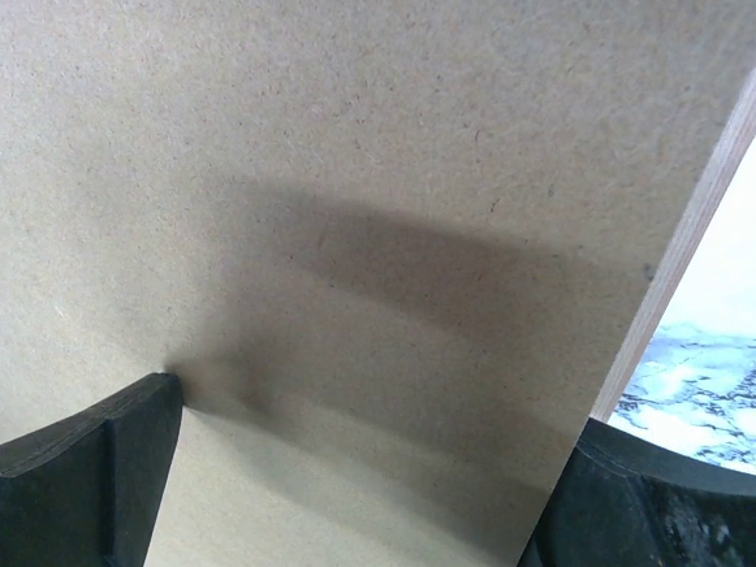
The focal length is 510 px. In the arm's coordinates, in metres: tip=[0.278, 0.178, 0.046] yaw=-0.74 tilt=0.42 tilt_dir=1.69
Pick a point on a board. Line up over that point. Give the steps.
Board: pixel (318, 194)
Where the gripper would land: (327, 382)
Offset right in the image: about 0.010 m
Offset up in the image: about 0.067 m
Image right, in the arm's axes = (cos(yaw), sin(yaw)) = (cos(-0.74), sin(-0.74)) = (0.738, -0.674)
Image up, in the arm's axes = (-sin(yaw), cos(yaw)) = (0.674, 0.738)
Move = offset right * image right + offset up * image up = 0.010 * (0.738, -0.674) + 0.067 * (0.674, 0.738) = (0.053, 0.043) m
Target = tip + move = (0.278, 0.178) + (0.053, 0.043) = (0.331, 0.221) m
Length of the move = sqrt(0.053^2 + 0.043^2) = 0.068 m
Lined up before the move (within 0.02 m)? 0.068 >= 0.02, so no
